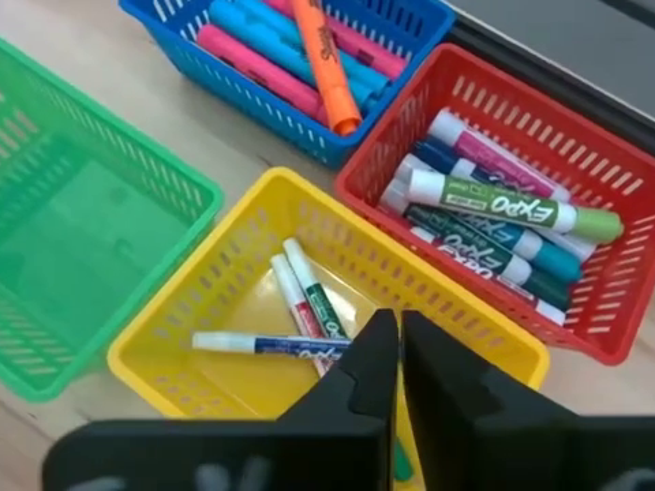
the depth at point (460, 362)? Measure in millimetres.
Estimated at 74 millimetres.
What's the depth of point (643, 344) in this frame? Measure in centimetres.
The depth is 24.8 centimetres.
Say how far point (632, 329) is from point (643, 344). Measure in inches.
Approximately 3.1 inches.
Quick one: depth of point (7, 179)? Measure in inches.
Looks like 10.4 inches.
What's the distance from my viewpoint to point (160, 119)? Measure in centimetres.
Roughly 28.4 centimetres.
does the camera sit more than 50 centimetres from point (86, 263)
No.
